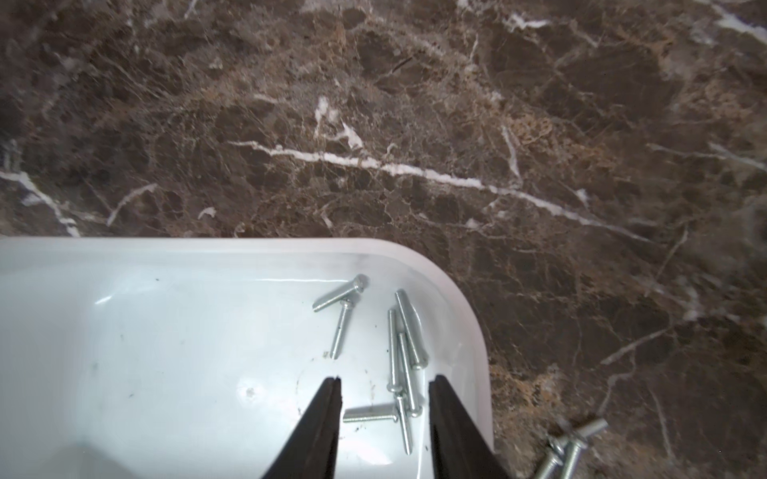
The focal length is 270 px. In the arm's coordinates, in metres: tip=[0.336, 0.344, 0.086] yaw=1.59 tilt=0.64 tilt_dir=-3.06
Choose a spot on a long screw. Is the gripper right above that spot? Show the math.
Long screw: pixel (395, 383)
Going straight down, the gripper lands at: (387, 352)
Offset right in the image: about 0.005 m
Offset up in the image: about -0.016 m
Image right, in the arm's axes = (cos(yaw), sin(yaw)) = (cos(1.59), sin(1.59)) = (-0.019, 1.000)
Image up, in the arm's axes = (-sin(yaw), cos(yaw)) = (-1.000, -0.019)
Move = offset right * image right + offset up * image up = 0.005 * (-0.019, 1.000) + (-0.016) * (-1.000, -0.019) = (0.016, 0.005) m
Target = tip + move = (0.336, 0.344) + (0.016, 0.005) = (0.352, 0.349) m
Distance to move = sqrt(0.016^2 + 0.005^2) = 0.017 m
Lined up (within 0.02 m)? 0.017 < 0.02, so yes
